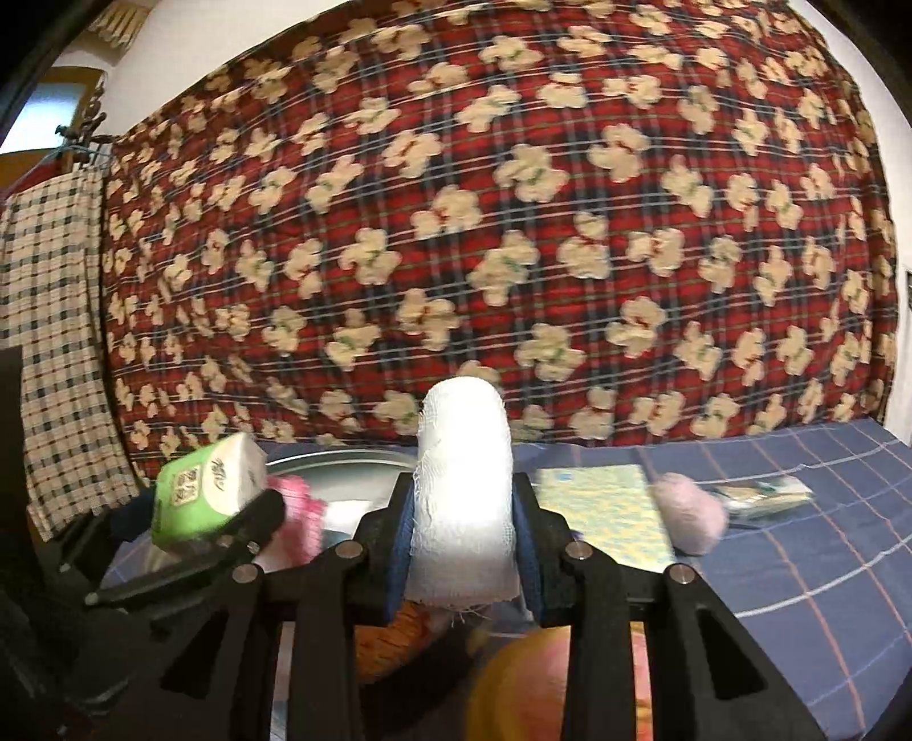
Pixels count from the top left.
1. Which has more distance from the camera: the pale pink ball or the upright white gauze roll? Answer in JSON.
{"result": "pale pink ball"}
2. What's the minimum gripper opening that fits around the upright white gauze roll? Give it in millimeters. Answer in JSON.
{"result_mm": 31}
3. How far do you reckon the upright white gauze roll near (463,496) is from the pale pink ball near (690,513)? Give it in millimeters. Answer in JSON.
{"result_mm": 187}
